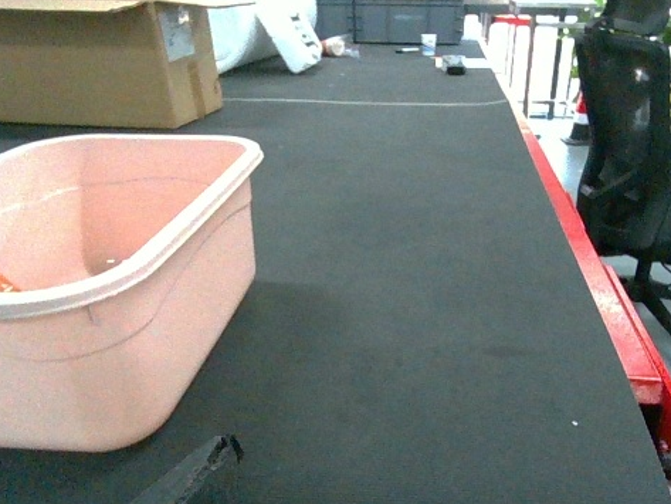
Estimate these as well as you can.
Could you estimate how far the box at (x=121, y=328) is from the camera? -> 34.0 centimetres.
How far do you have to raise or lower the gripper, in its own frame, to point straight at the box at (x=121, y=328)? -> Down: 10.2 centimetres.
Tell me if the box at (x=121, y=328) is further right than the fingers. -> Nope.
